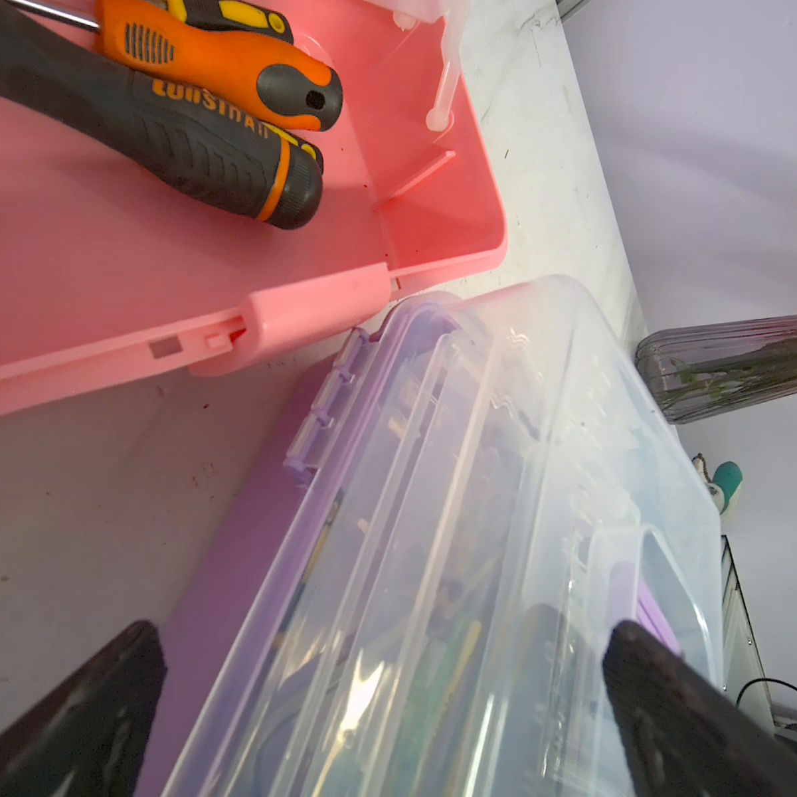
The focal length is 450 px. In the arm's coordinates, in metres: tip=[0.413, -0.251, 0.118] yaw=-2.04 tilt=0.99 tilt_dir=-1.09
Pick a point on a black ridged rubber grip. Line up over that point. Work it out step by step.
Black ridged rubber grip: pixel (189, 137)
Going straight down, the gripper lands at: (219, 598)
Error right in the picture ≈ -0.039 m
Error up in the picture ≈ 0.145 m
Picture right, in the arm's axes = (cos(yaw), sin(yaw)) = (cos(-2.04), sin(-2.04)) = (-0.452, -0.892)
Picture up, in the arm's axes = (-sin(yaw), cos(yaw)) = (0.892, -0.452)
Move = error right × picture right + error up × picture up = -0.039 × (-0.452, -0.892) + 0.145 × (0.892, -0.452) = (0.147, -0.031) m
Target = tip + move = (0.413, -0.251) + (0.147, -0.031) = (0.560, -0.282) m
Distance to move = √(0.147² + (-0.031)²) = 0.150 m
Lined up before moving (within 0.02 m)? 0.150 ≥ 0.02, so no
